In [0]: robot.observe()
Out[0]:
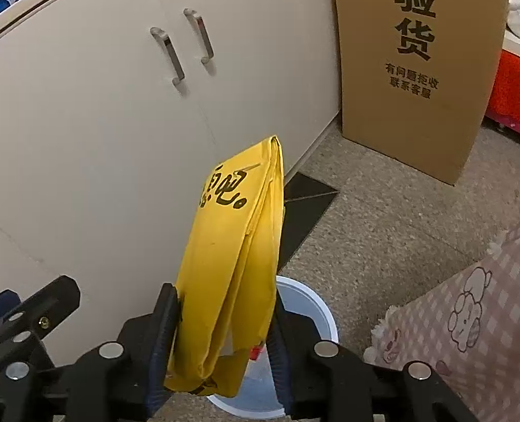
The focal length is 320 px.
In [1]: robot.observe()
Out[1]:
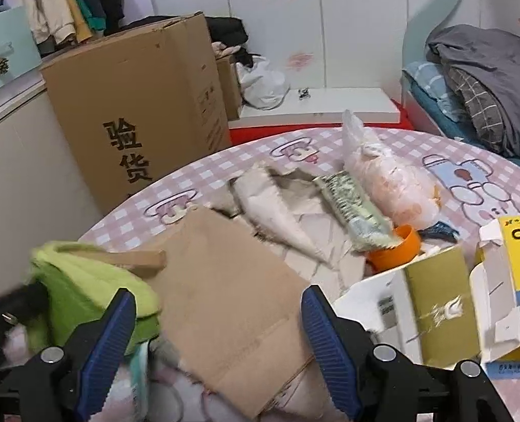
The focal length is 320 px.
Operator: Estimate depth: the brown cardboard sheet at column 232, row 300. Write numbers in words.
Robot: fifteen centimetres
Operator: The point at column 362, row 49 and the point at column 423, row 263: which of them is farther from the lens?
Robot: the point at column 362, row 49
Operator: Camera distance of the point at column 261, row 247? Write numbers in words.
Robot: sixteen centimetres
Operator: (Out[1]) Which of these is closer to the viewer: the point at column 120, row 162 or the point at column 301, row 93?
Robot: the point at column 120, row 162
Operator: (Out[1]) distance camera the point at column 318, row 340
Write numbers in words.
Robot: ten centimetres
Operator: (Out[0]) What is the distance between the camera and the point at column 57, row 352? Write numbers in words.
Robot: forty-seven centimetres
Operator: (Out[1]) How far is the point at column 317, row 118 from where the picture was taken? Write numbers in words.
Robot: one hundred fourteen centimetres
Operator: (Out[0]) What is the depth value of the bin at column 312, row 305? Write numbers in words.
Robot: fifty-one centimetres
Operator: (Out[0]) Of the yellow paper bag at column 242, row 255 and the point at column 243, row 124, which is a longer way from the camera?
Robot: the point at column 243, row 124
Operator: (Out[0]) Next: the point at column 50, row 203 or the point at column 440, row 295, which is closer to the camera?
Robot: the point at column 440, row 295
